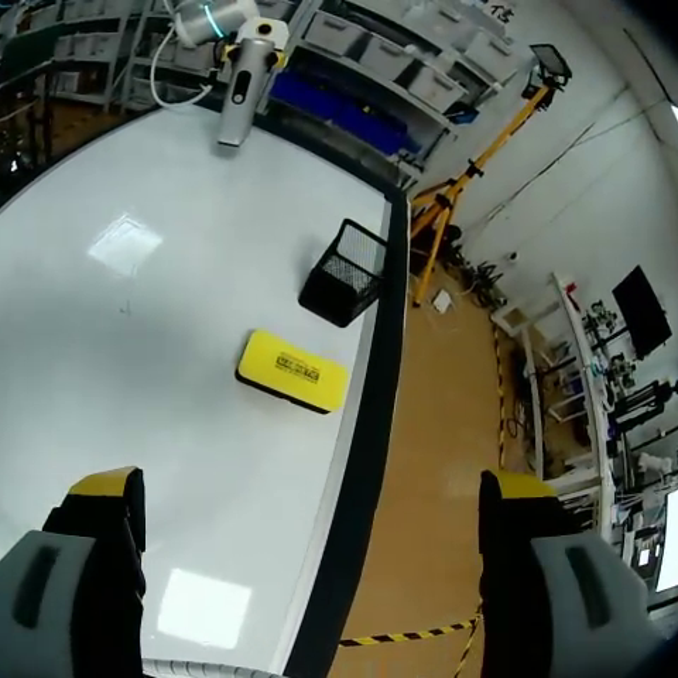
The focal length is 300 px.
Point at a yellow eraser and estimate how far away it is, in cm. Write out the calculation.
Location: (278, 367)
Opposite edges: (243, 352), (343, 394)
Size in pixels = sqrt((343 - 243)^2 + (394 - 352)^2) = 108 px
Physical size ≈ 11.0 cm
Distance = focal length * physical size / size in pixels = 300 * 11.0 / 108 = 30.6 cm
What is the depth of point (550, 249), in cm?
202.6
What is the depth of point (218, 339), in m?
0.298
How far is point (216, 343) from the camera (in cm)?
29.5
